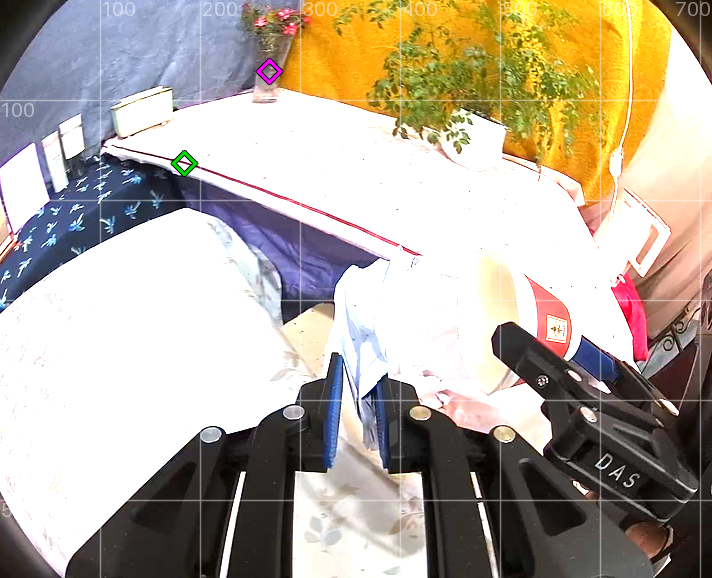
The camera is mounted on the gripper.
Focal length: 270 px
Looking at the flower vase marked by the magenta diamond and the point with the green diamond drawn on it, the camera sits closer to the point with the green diamond drawn on it.
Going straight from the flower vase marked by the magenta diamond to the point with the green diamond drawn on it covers 643 millimetres.
